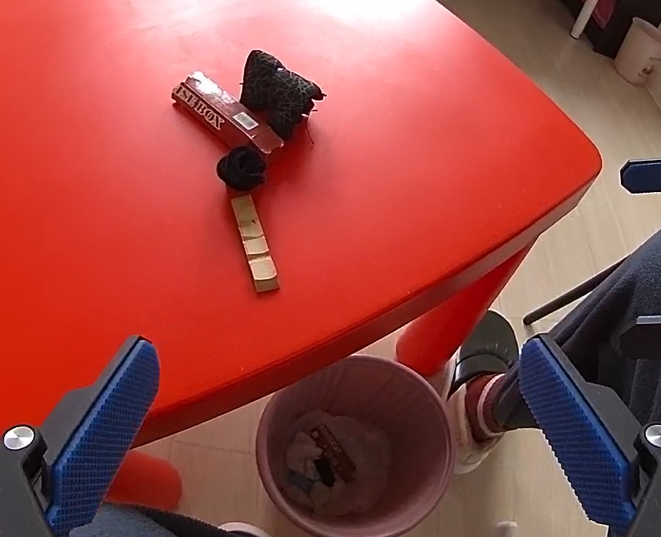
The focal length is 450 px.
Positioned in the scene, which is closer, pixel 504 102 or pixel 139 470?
pixel 504 102

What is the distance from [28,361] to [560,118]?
1.377 ft

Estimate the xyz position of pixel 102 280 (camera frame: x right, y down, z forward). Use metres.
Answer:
(-0.118, 0.009, 0.211)

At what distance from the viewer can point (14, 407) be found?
0.556ft

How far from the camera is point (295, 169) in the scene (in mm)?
264

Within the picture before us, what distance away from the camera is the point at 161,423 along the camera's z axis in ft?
0.631

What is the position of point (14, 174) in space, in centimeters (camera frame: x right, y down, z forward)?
(-20.5, -5.4, 23.4)

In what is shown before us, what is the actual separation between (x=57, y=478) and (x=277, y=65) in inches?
10.13

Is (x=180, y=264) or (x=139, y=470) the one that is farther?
(x=139, y=470)

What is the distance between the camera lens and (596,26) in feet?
4.611

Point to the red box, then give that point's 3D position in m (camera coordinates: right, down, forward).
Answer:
(226, 121), at (-0.065, -0.090, 0.260)

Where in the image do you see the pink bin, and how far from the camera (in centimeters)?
(429, 426), 49.5 centimeters

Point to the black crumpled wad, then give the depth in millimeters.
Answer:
(278, 88), 254 millimeters

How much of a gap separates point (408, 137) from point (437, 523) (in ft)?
1.875

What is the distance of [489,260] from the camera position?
10.49 inches

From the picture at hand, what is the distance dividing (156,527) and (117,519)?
0.067 ft

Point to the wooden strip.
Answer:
(256, 252)

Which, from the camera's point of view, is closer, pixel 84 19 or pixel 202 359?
pixel 202 359

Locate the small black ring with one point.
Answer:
(242, 170)

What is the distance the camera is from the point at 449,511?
0.597m

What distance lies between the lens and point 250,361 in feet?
0.666

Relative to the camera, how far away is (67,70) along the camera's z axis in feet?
0.946
